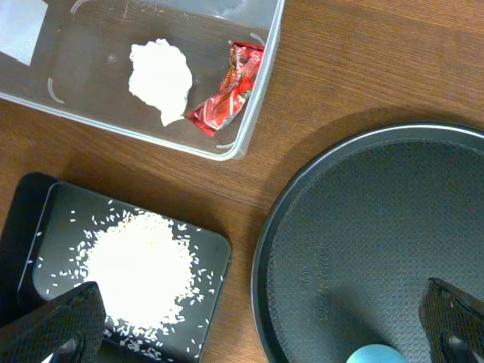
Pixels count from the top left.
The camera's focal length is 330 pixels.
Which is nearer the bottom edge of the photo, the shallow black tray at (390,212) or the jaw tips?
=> the jaw tips
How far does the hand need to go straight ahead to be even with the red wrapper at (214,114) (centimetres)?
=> about 30.1 cm
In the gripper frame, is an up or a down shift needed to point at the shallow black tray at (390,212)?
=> down
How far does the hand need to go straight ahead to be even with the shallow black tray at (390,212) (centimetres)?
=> about 24.9 cm
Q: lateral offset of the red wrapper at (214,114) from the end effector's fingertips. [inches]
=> 2.3 in to the left
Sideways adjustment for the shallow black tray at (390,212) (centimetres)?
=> 14.2 cm to the right
